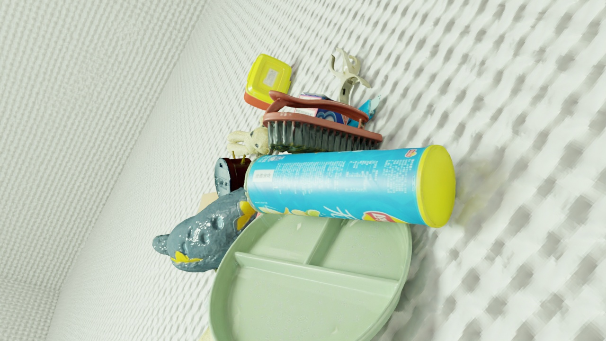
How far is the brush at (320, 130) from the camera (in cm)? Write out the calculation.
Edge pixels: (265, 126), (380, 134)
Real size across the line of sight ≈ 13.4 cm
Size in the image = √((380 − 265)² + (134 − 126)²) = 115 px
Focal length ≈ 430 px
Depth = focal length × real size / size in the image = 430 × 13.4 / 115 = 50.1 cm
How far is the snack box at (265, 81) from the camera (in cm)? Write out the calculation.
Edge pixels: (277, 59), (257, 108)
Real size across the line of sight ≈ 10.4 cm
Size in the image = √((277 − 257)² + (108 − 59)²) = 53 px
Depth = focal length × real size / size in the image = 430 × 10.4 / 53 = 84.4 cm
